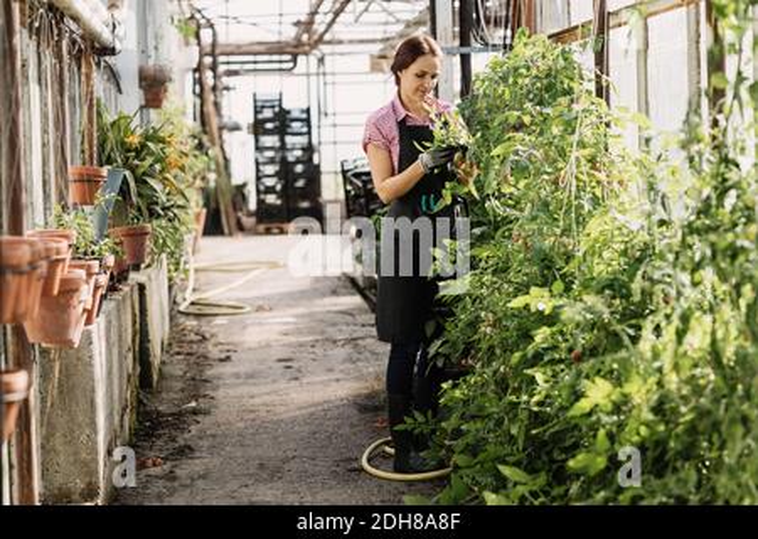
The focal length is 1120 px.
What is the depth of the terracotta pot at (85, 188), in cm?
460.9
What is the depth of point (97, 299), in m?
3.75
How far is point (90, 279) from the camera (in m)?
3.51
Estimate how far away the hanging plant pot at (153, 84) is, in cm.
787.9
